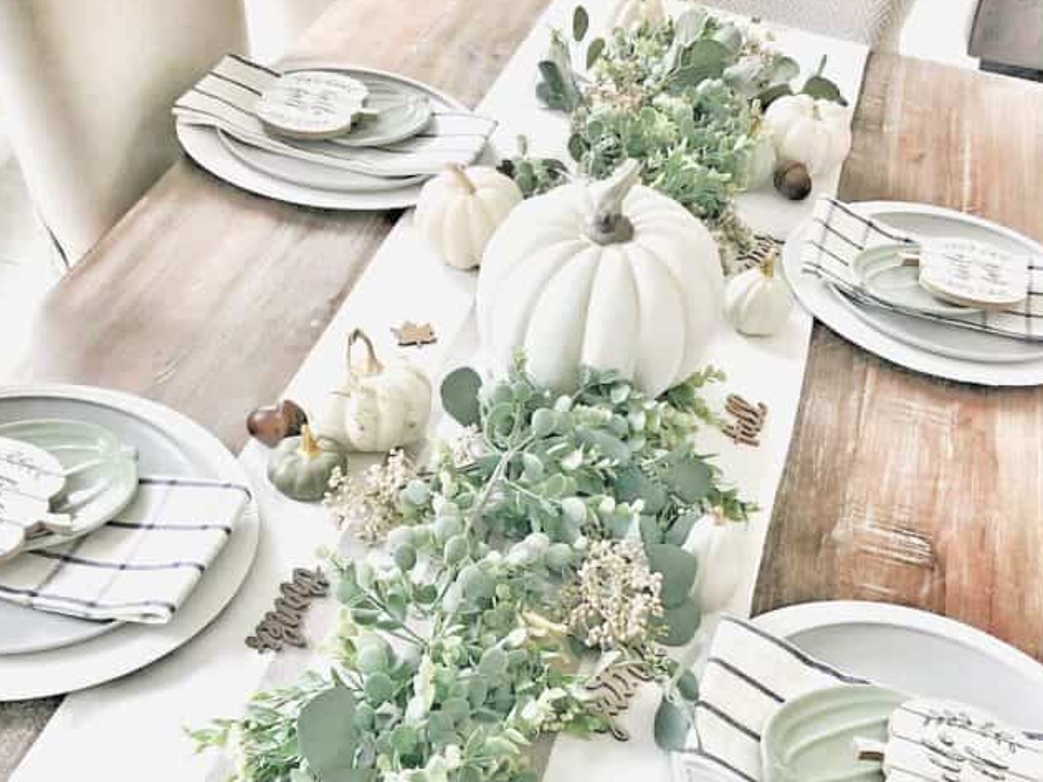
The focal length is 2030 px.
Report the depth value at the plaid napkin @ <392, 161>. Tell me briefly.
Its depth is about 2.05 metres.
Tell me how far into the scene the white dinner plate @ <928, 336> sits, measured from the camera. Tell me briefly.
1.91 metres or so.
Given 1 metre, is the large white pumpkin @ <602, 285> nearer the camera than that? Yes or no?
no
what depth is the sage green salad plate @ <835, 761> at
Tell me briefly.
The sage green salad plate @ <835, 761> sits about 1.48 metres away.
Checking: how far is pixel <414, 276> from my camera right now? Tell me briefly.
Depth: 1.93 metres.
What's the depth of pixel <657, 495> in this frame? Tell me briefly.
Somewhere near 1.61 metres.
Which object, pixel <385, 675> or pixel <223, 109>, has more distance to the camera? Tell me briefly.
I think pixel <223, 109>.
